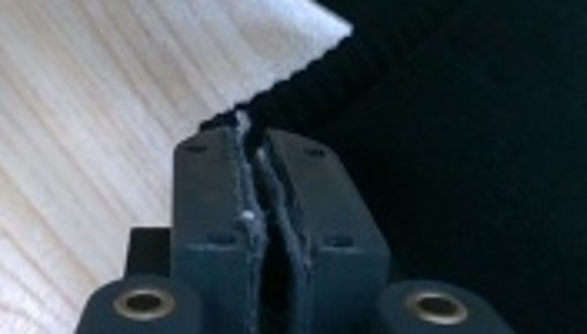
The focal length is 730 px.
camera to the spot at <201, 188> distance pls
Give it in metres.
0.087 m, roughly.
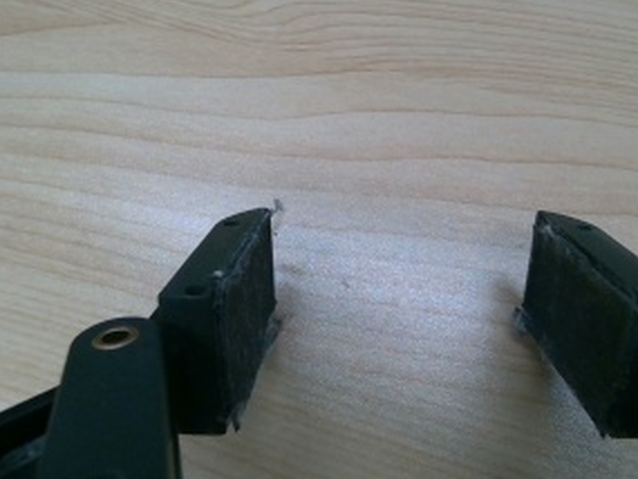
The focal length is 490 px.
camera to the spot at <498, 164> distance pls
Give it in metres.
0.124 m, roughly.
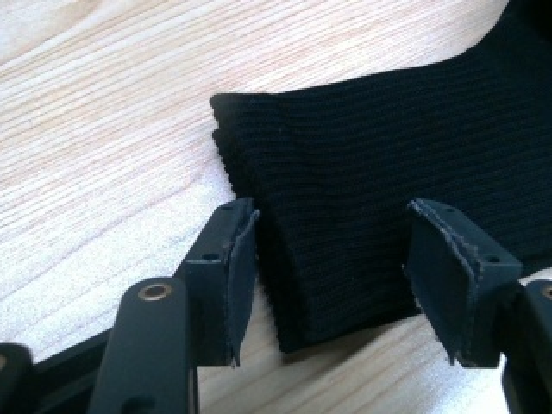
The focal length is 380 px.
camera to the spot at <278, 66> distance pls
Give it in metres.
0.142 m, roughly.
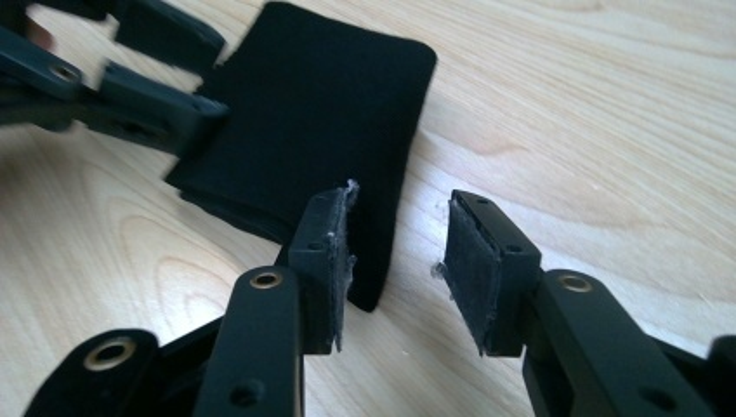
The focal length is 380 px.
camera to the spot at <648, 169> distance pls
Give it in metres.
0.140 m, roughly.
